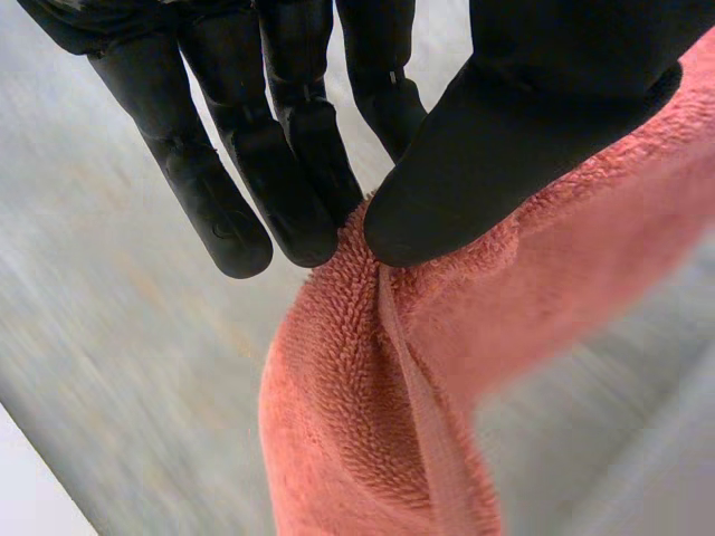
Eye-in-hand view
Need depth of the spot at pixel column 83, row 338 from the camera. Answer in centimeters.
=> 57.5 centimeters.
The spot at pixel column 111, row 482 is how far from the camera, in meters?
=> 0.535 meters.
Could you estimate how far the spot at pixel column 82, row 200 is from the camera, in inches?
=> 24.4 inches.
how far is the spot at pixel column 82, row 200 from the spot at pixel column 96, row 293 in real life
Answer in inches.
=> 5.5 inches.
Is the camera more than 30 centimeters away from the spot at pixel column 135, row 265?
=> Yes.
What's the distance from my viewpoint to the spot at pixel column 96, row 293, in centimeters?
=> 58.9 centimeters.
